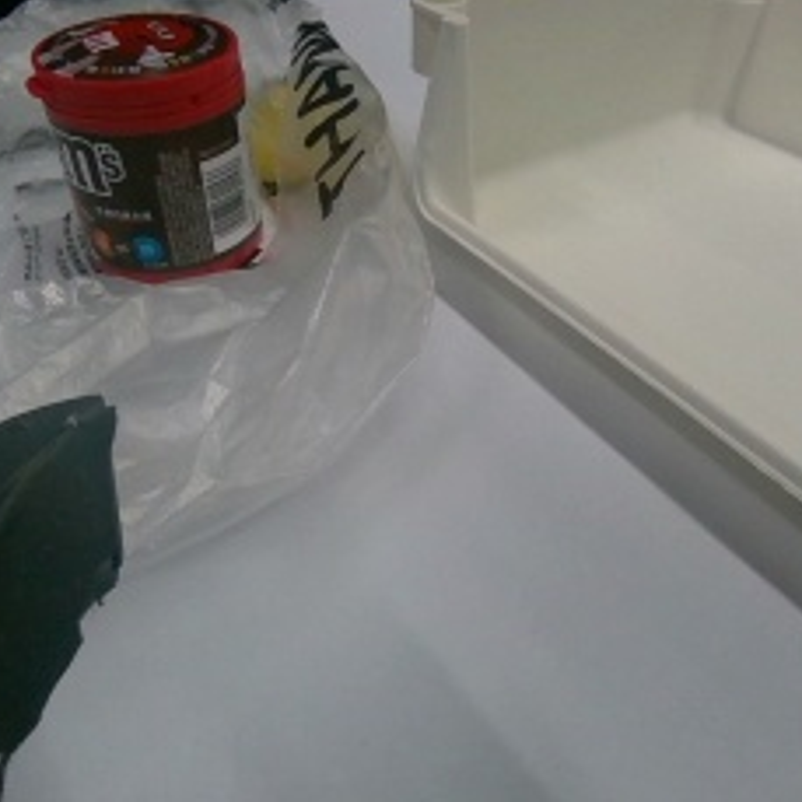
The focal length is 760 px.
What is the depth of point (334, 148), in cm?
27.8
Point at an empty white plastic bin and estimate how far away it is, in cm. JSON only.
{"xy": [782, 239], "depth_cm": 29.6}
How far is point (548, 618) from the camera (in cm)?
17.8
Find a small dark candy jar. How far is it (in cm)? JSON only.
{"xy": [148, 141], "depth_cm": 23.1}
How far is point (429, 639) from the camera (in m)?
0.17
